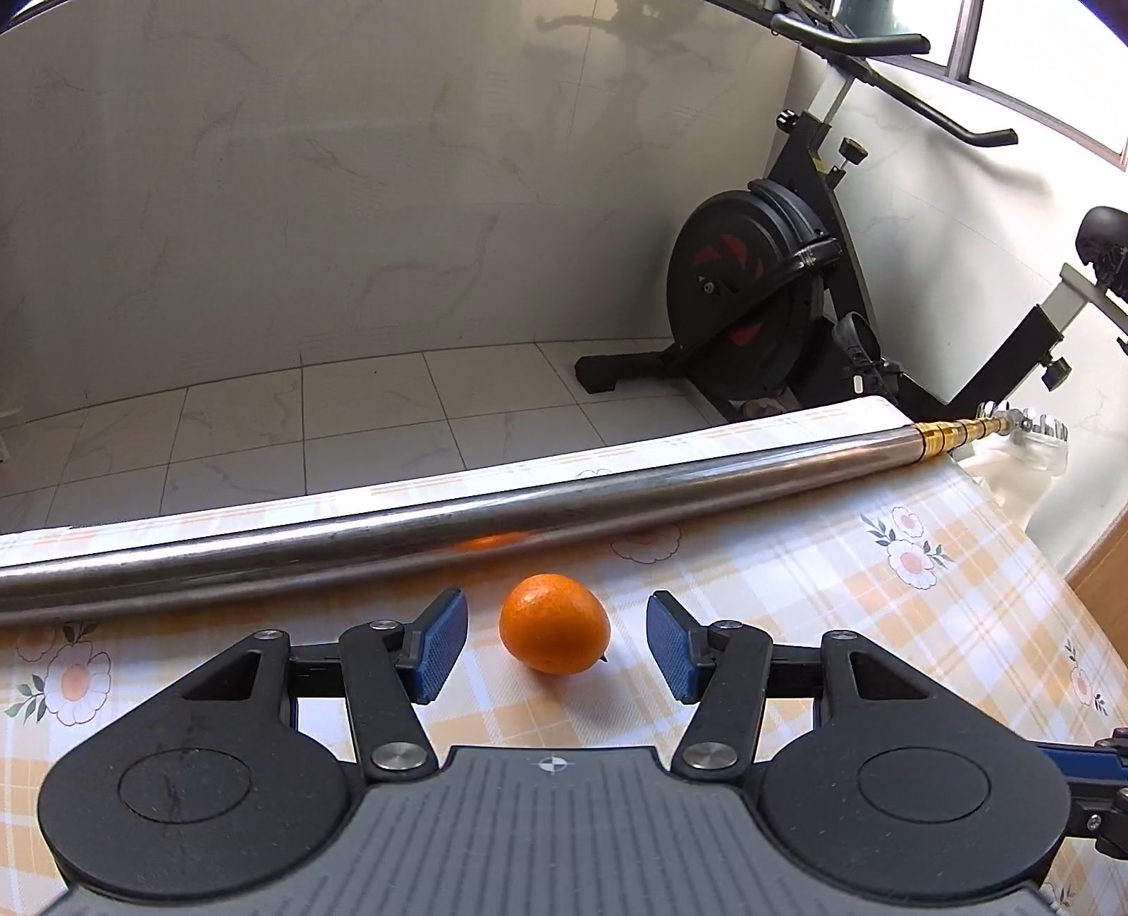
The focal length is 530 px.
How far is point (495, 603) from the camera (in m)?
0.205
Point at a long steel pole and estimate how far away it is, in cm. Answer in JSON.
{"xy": [494, 525], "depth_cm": 21.1}
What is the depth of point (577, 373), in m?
1.244
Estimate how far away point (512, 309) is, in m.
1.257
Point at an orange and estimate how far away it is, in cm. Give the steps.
Location: (554, 624)
Edge pixels: (536, 672), (573, 579)
Size in pixels = √((573 − 536)² + (672 − 579)²) = 100 px
Real size ≈ 3.4 cm
Distance = focal length × real size / size in pixels = 530 × 3.4 / 100 = 18.0 cm
